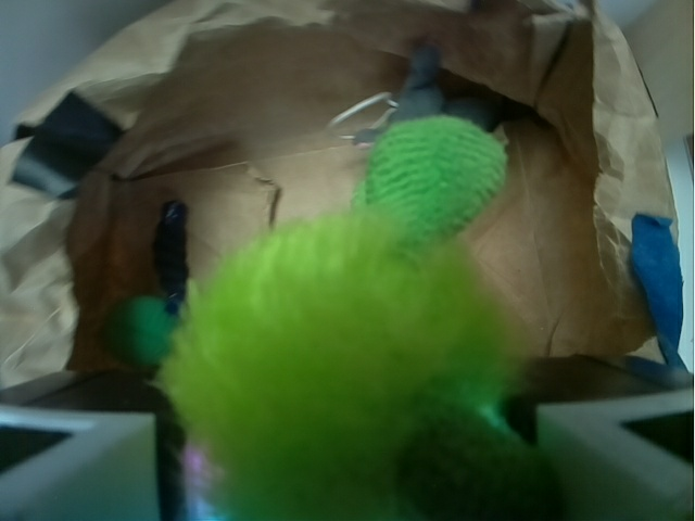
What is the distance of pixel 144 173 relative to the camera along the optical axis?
8.52 inches

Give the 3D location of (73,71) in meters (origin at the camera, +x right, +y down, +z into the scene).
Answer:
(-0.094, -0.071, 0.121)

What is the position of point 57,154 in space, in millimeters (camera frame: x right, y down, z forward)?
(-96, -39, 119)

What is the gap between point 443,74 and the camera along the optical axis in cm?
17.0

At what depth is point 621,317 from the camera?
121 millimetres

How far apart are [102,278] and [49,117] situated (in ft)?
0.392

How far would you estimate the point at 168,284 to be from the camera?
0.205 meters

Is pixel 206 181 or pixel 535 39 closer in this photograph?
pixel 535 39

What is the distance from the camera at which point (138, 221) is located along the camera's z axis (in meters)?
0.219

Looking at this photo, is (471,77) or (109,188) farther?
(109,188)

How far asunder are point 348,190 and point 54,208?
146mm

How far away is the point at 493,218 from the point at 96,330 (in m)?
0.237

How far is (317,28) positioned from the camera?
0.163 meters

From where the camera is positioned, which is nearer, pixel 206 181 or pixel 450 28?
pixel 450 28

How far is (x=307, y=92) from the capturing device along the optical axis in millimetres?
201

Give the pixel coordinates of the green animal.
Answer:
(336,369)

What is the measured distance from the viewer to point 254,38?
15.9 cm

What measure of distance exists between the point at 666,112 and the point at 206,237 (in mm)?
282
